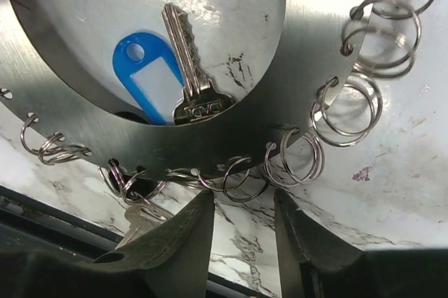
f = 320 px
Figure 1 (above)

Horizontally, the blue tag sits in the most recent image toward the left.
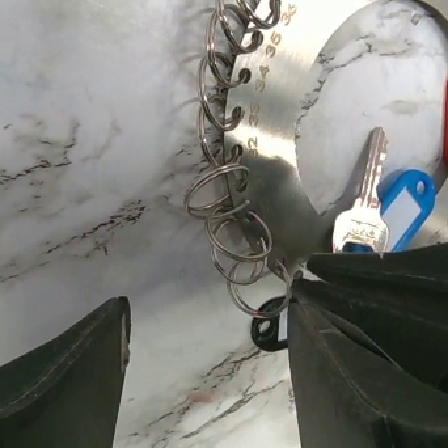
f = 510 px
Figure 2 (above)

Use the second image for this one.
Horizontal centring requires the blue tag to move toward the left.
